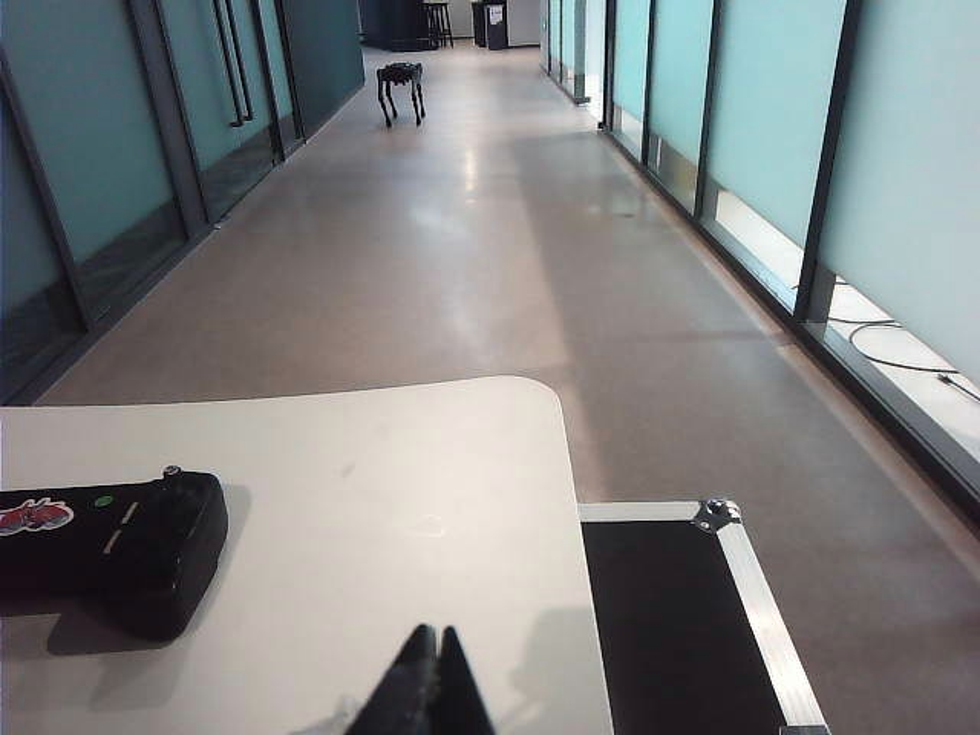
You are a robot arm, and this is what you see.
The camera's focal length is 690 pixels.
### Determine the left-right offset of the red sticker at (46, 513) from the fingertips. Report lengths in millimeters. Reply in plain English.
The left/right gap between the gripper fingers and the red sticker at (46, 513) measures 267 mm to the left.

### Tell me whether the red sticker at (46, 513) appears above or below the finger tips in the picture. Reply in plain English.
The red sticker at (46, 513) appears above the finger tips in the picture.

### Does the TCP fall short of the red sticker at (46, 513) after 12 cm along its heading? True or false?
True.

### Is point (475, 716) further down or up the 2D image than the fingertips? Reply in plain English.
In the 2D image, point (475, 716) appears further down.

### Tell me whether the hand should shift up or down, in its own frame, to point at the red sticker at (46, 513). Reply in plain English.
In gripper coordinates, the vertical direction toward the red sticker at (46, 513) is down.

